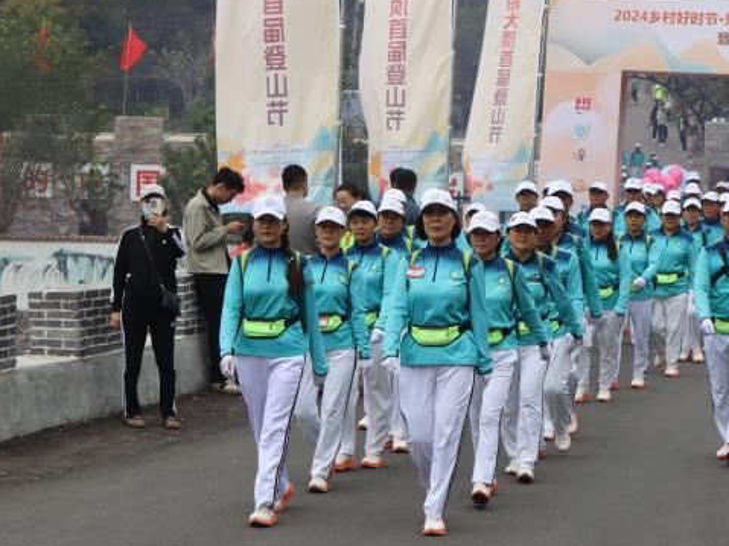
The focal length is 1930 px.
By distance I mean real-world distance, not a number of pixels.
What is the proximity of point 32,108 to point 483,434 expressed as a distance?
39.8m

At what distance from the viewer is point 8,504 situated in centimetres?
1121

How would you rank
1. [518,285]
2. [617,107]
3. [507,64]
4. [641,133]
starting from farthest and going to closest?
[641,133], [617,107], [507,64], [518,285]

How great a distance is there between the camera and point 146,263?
15226 mm

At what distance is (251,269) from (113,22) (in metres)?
62.3

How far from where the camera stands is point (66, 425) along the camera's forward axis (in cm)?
1506

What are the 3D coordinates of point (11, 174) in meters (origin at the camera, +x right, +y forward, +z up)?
(-9.14, 49.53, 2.57)

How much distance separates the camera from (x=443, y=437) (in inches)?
423

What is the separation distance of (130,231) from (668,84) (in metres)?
54.1

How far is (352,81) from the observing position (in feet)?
187

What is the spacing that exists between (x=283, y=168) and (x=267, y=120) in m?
1.04

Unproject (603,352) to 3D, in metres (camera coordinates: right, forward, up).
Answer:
(2.28, 18.76, -0.76)

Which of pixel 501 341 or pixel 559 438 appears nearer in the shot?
pixel 501 341

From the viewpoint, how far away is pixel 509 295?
12.2 metres

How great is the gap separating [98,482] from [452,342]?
2662 millimetres

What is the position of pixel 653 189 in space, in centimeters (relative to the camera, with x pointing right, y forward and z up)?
(394, 2684, 114)

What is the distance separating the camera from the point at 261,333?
36.6 feet

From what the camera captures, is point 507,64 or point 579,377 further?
point 507,64

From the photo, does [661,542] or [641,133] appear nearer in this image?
[661,542]

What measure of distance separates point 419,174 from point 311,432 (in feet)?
34.3

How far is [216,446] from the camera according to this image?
14209 mm

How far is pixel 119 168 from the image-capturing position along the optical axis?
5075 cm

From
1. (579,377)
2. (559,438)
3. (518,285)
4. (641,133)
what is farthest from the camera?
(641,133)
